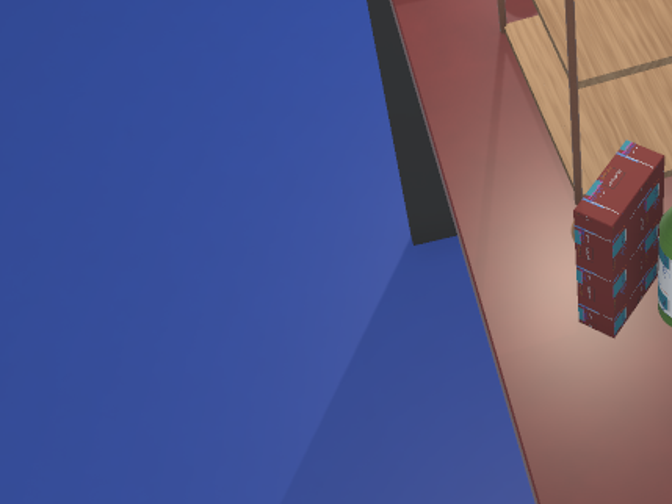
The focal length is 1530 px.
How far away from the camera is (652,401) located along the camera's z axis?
1321mm

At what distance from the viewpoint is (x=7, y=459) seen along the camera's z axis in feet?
7.714

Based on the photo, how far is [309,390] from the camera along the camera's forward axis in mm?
2341

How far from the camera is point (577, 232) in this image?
1.276m

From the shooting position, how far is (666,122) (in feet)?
4.916

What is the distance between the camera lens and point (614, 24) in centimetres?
137.2

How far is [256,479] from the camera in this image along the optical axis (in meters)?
2.261

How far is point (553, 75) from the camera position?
1560 mm

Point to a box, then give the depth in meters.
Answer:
(619,238), 1.265 meters
